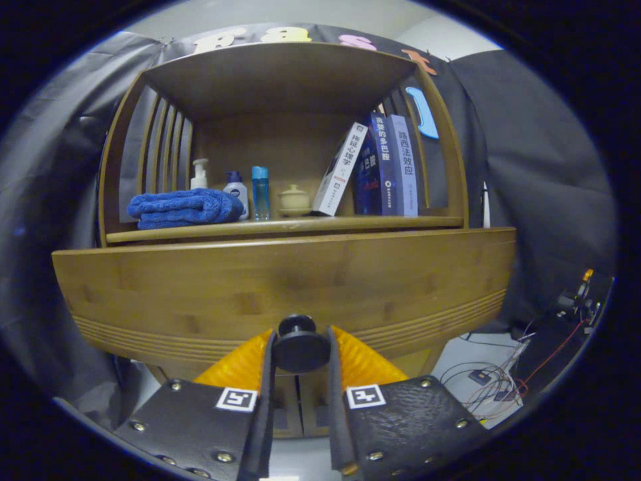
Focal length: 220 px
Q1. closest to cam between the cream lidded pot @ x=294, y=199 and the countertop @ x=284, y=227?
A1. The countertop is in front.

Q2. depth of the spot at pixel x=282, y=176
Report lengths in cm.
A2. Maybe 57.3 cm.

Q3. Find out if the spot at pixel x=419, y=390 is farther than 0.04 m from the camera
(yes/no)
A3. yes

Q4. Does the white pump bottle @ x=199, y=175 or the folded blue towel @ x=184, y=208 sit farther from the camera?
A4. Probably the white pump bottle.

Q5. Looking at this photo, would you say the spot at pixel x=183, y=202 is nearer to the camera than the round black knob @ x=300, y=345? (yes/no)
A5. no

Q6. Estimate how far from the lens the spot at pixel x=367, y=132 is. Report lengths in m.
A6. About 0.439 m from the camera.

